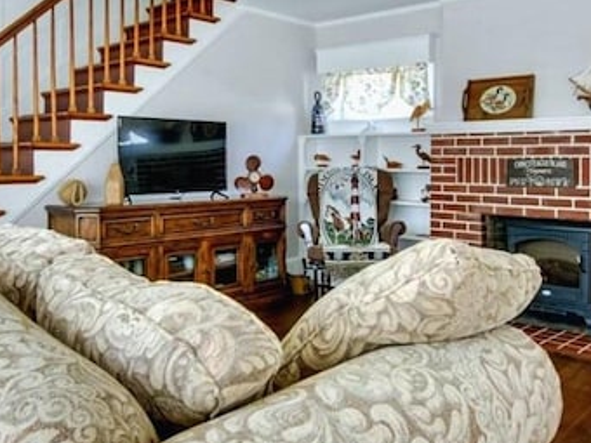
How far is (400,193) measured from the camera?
18.2 feet

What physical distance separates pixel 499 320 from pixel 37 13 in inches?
161

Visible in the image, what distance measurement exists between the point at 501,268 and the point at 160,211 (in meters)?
3.51

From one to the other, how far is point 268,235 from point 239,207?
36cm

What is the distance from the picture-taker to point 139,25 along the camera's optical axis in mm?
5419

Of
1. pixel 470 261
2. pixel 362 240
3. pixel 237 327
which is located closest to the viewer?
pixel 237 327

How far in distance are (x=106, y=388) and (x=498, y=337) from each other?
0.70 m

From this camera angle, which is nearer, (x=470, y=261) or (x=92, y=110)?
(x=470, y=261)

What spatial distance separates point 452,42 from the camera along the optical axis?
16.2ft

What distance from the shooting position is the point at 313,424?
2.62 ft

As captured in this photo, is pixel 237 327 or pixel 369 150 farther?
pixel 369 150

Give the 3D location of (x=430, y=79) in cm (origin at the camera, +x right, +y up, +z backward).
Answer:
(107, 113, -534)

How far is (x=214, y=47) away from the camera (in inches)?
209

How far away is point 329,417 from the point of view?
2.70ft

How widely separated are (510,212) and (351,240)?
1.17m

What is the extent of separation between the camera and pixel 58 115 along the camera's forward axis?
14.7 feet

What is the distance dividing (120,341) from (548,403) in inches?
29.4

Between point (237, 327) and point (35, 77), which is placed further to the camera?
point (35, 77)

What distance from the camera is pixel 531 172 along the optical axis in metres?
4.49

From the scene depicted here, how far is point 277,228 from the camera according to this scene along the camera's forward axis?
525cm

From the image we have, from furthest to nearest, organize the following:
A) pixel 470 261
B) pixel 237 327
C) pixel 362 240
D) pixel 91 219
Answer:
pixel 362 240, pixel 91 219, pixel 470 261, pixel 237 327

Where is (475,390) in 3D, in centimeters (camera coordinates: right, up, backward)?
(28, -26, -102)

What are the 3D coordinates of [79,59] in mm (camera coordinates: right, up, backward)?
(-1633, 1225, -5326)
